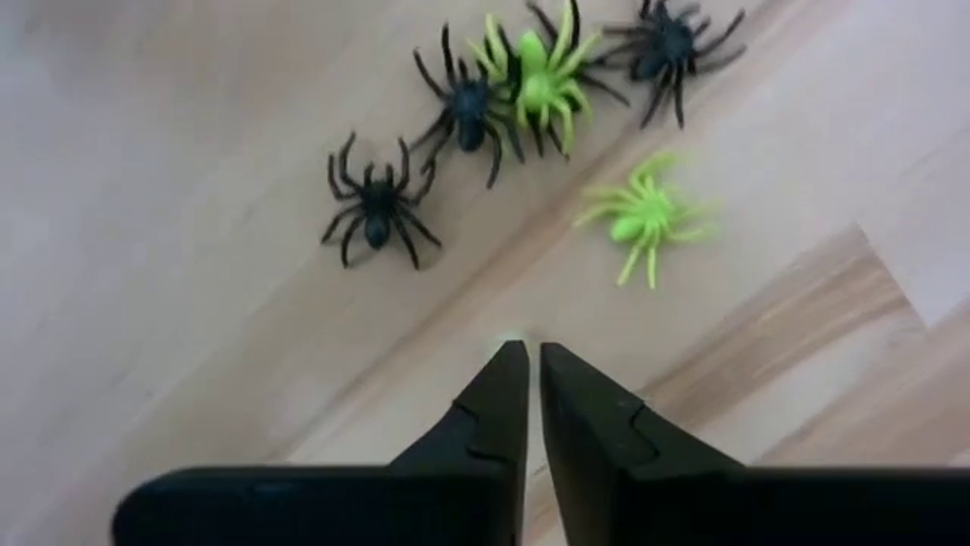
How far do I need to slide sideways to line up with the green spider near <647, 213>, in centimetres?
Laterally, the green spider near <647, 213> lies away from the gripper tips by 2.9cm to the right.

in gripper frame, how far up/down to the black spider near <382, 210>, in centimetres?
The up/down move of the end effector in its own frame that lines it up with the black spider near <382, 210> is 3.1cm up.

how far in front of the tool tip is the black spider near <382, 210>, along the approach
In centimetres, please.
The forward offset of the black spider near <382, 210> from the gripper's fingertips along the gripper's axis is 1.8cm.

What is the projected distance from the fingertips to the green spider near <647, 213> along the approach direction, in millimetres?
Along the tool axis, the green spider near <647, 213> sits beyond the tool tip by 24mm.

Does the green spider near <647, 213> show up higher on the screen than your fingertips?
Yes.

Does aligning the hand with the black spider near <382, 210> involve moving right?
no

